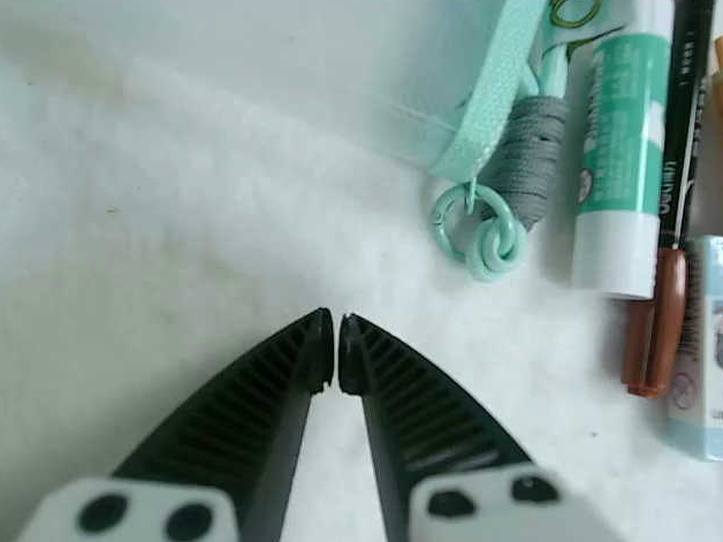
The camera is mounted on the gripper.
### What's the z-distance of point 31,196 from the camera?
136 millimetres.

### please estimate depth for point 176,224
139 millimetres.

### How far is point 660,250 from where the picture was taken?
139 millimetres.

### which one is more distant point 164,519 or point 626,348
Point 626,348.

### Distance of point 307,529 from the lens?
137 millimetres.

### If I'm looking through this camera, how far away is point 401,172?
145 millimetres.

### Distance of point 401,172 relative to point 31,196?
97 millimetres.

